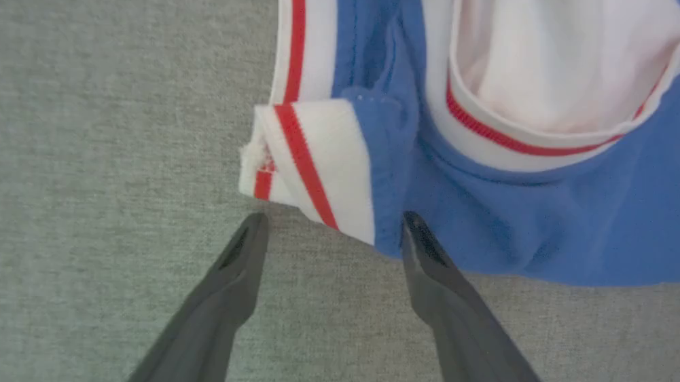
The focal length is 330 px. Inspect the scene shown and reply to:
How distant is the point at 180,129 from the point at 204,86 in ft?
0.051

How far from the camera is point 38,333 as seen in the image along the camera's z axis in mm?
97

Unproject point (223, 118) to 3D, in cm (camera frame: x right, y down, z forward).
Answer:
(-3.7, -2.3, 10.6)

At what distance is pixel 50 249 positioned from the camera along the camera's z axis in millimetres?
97

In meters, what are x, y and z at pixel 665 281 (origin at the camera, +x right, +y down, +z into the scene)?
(0.155, 0.043, 0.148)

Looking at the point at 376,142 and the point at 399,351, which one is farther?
the point at 399,351

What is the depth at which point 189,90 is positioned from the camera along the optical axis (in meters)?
0.105

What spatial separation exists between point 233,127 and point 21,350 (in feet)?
0.303

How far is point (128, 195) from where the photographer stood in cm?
10.1

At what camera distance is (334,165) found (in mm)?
90

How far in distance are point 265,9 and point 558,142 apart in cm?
9.9

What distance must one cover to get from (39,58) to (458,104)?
0.400 ft

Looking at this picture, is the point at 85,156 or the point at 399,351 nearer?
the point at 85,156

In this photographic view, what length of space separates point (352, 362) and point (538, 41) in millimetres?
118

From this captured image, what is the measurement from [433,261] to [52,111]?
117mm

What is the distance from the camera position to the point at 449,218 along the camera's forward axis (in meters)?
0.115

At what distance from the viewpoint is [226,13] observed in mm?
108

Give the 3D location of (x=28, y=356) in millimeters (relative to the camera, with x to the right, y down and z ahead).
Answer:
(-93, 50, 96)

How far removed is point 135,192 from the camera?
101 mm

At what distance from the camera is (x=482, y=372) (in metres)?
0.059
